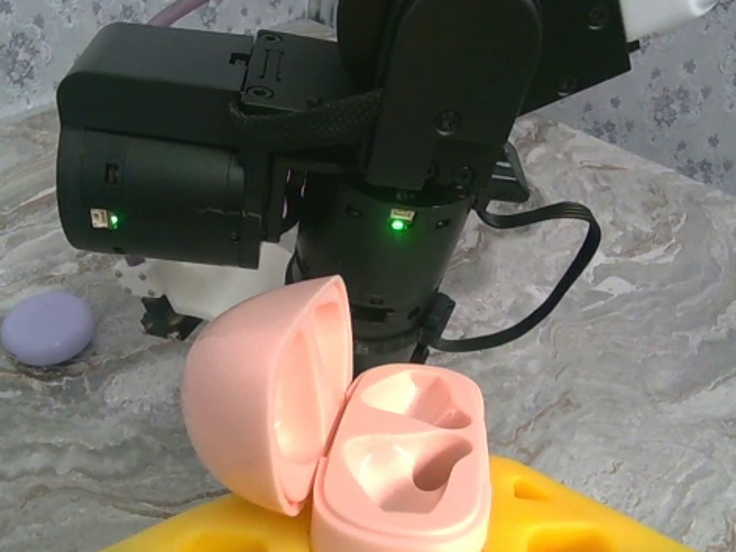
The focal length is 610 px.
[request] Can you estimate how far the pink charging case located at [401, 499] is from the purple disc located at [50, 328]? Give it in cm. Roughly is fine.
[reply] Around 34 centimeters.
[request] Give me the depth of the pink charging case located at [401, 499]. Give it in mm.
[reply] Around 68 millimeters.
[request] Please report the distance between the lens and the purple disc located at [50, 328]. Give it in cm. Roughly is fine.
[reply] Around 35 centimeters.
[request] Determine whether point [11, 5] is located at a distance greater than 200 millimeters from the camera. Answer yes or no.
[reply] Yes.
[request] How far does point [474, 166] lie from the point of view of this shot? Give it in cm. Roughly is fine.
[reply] Around 16 centimeters.
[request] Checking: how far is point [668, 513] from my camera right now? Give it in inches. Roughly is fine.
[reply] Around 13 inches.
